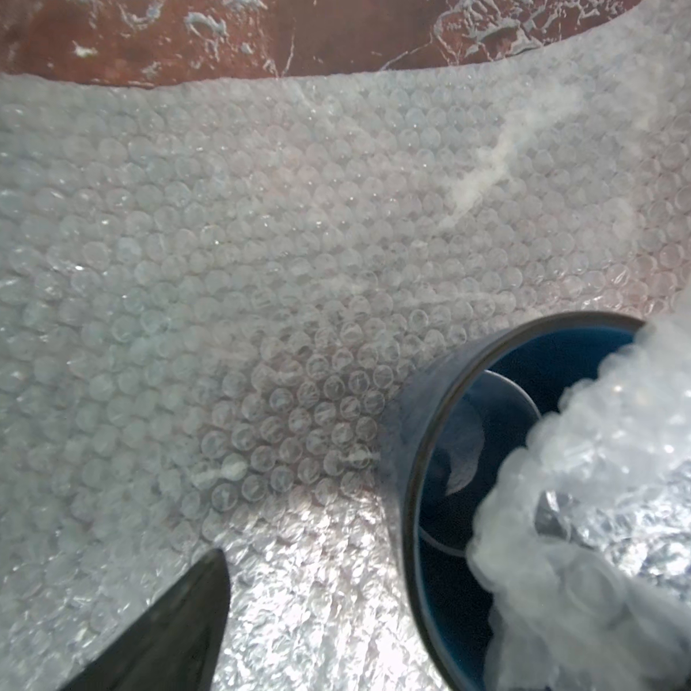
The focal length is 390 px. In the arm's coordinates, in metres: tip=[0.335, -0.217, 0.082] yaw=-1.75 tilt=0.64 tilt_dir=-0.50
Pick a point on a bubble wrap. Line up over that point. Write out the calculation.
Bubble wrap: pixel (170, 277)
Going straight down, the gripper lands at: (396, 562)
Gap right in the image ≈ -0.076 m
Gap up in the image ≈ 0.083 m
Image right, in the arm's axes = (cos(yaw), sin(yaw)) = (cos(-1.75), sin(-1.75)) = (-0.178, -0.984)
Image up, in the arm's axes = (-sin(yaw), cos(yaw)) = (0.984, -0.178)
Move = gap right × image right + gap up × image up = -0.076 × (-0.178, -0.984) + 0.083 × (0.984, -0.178) = (0.095, 0.060) m
Goal = tip + move = (0.335, -0.217) + (0.095, 0.060) = (0.430, -0.157) m
Distance to move = √(0.095² + 0.060²) = 0.112 m
Lined up before the move (within 0.02 m)? 0.112 ≥ 0.02, so no
